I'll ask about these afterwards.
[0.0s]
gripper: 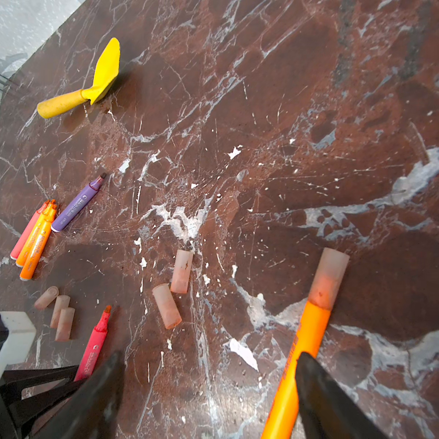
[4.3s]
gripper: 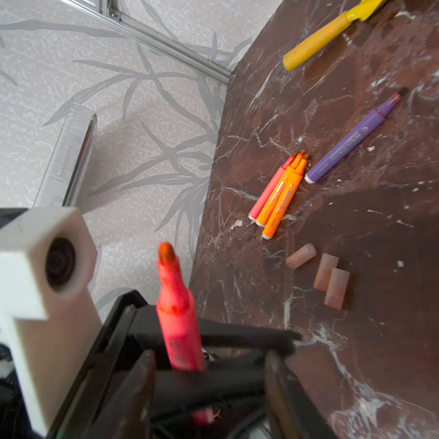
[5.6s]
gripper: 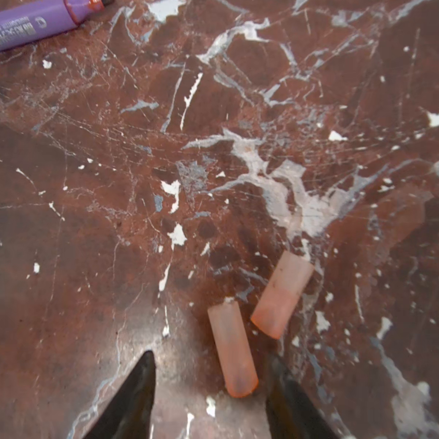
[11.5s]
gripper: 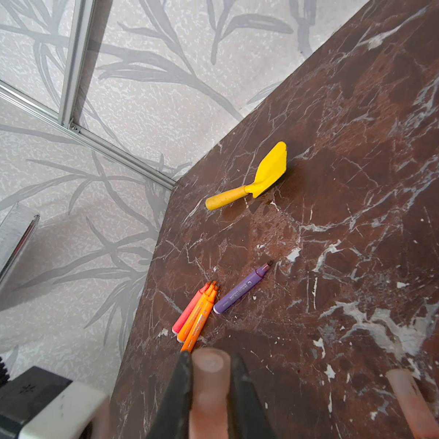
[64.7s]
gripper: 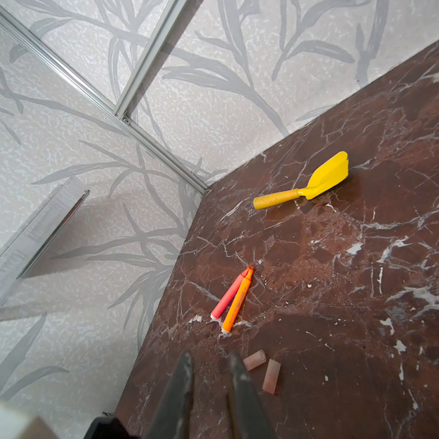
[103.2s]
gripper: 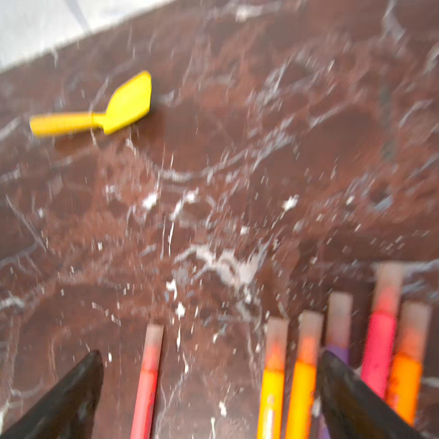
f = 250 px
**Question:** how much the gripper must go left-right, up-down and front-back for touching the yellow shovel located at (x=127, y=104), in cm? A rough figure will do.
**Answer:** left 11, up 7 and forward 32

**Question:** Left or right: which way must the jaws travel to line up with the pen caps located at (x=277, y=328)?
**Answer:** right

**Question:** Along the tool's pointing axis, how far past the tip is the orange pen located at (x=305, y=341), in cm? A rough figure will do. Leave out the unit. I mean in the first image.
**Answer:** 5

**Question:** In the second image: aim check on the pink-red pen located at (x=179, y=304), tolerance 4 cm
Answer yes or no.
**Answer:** Yes.

